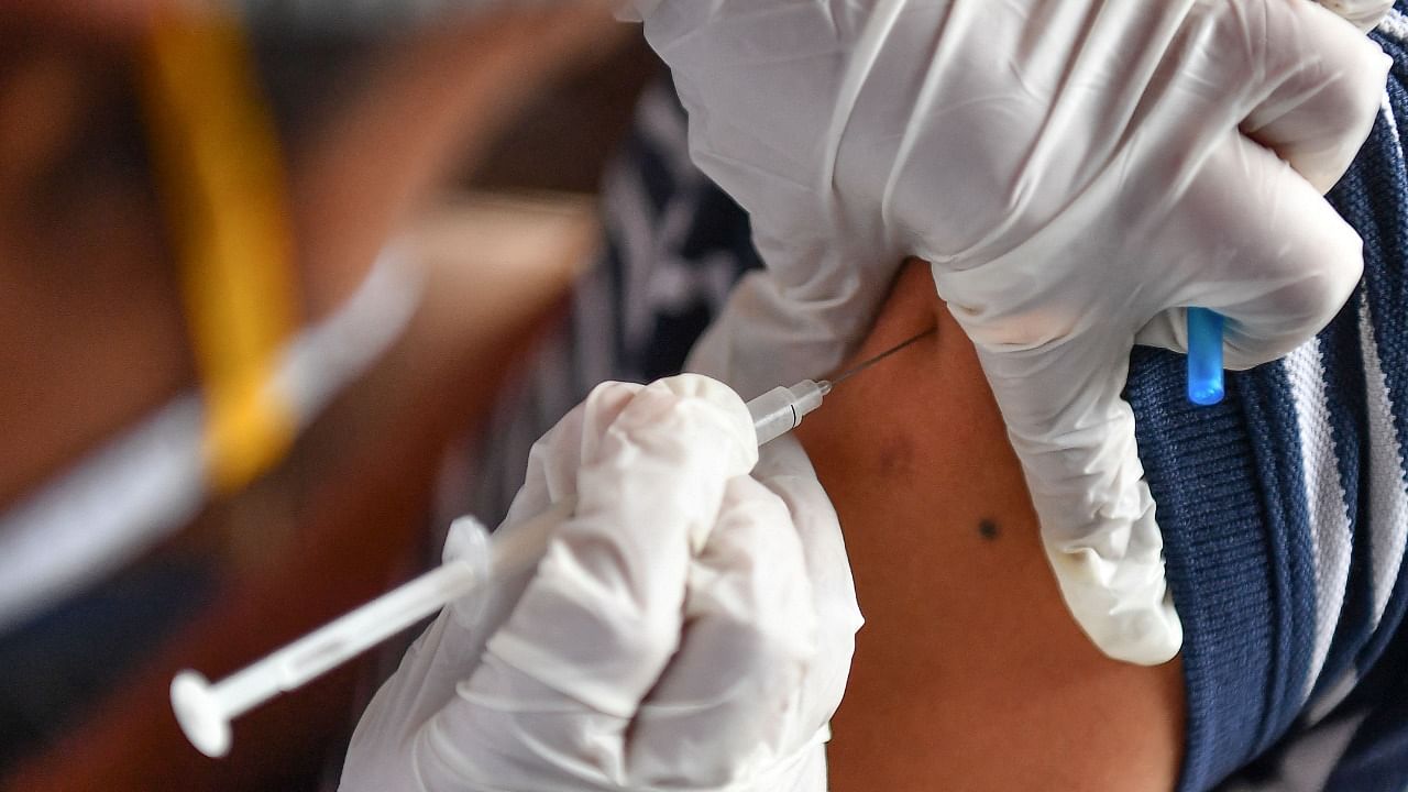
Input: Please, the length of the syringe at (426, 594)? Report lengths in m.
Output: 0.131
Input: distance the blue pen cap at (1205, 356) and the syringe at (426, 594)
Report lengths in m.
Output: 0.140
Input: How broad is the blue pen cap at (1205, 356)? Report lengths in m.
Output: 0.006
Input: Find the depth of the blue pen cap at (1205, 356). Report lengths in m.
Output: 0.222
